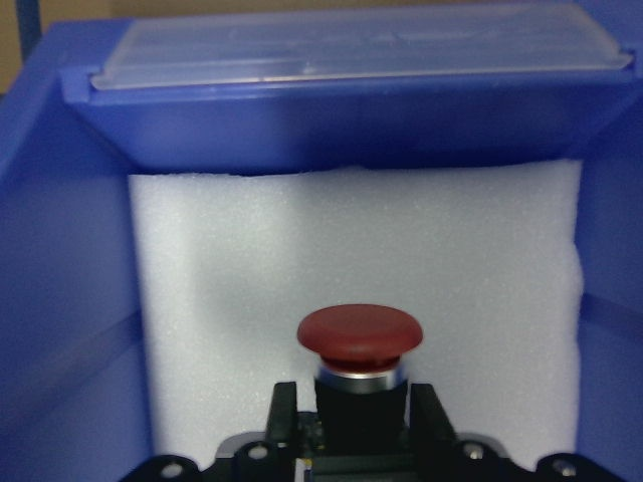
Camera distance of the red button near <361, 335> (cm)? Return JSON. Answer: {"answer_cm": 14.3}
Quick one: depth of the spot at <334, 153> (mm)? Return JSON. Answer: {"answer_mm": 171}
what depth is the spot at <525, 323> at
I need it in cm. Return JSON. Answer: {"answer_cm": 18.3}
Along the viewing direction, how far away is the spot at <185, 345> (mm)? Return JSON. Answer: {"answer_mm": 183}
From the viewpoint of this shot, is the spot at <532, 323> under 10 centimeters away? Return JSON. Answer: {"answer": false}
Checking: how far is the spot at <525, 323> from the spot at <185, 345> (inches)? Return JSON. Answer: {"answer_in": 5.3}
